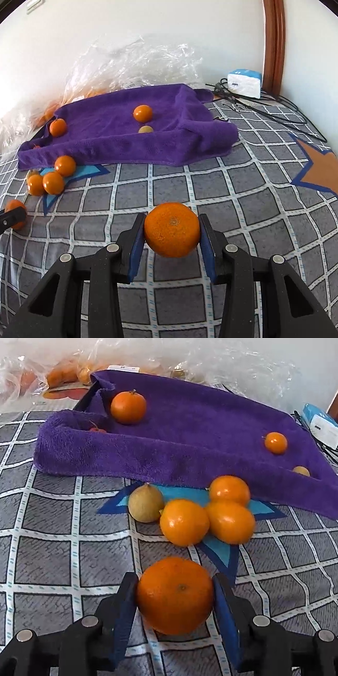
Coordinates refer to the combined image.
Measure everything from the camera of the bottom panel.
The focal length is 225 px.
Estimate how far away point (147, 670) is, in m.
0.10
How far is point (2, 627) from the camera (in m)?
0.09
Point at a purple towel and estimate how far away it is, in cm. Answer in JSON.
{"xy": [196, 440], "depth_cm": 24.9}
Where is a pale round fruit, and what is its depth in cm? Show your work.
Pixel: (146, 502)
Opposite edges: (138, 521), (153, 486)
Apparent size = sqrt((153 - 138)^2 + (521 - 486)^2) = 38 px
True size: about 2.7 cm
Distance from the camera = focal length * true size / apparent size = 225 * 2.7 / 38 = 16.0 cm
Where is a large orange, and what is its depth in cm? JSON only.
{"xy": [175, 597], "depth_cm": 9.7}
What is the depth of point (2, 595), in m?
0.10
